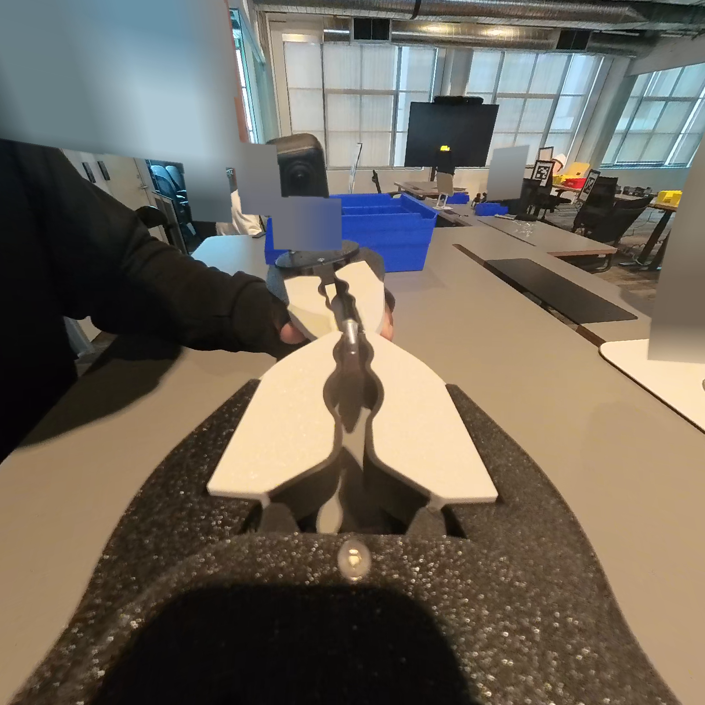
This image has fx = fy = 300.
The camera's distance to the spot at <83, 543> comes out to 18.1 cm.
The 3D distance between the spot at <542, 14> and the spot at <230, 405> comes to 664.9 cm.
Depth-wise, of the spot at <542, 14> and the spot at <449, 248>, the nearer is the spot at <449, 248>.
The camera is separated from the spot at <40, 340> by 26.6 cm.
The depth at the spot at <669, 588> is 16.4 cm.
